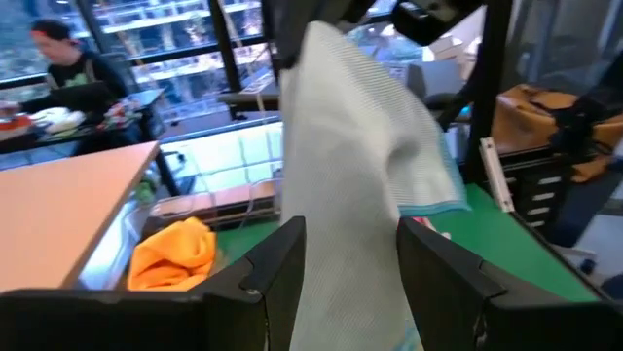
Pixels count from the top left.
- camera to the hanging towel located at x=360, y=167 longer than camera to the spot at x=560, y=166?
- no
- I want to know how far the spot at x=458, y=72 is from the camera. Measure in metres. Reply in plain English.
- From the viewpoint of this photo, the spot at x=458, y=72 is 1.129 metres away.
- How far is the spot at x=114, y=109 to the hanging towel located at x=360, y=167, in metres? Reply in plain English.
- The spot at x=114, y=109 and the hanging towel located at x=360, y=167 sit about 2.119 metres from each other.
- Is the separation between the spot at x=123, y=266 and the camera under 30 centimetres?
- no
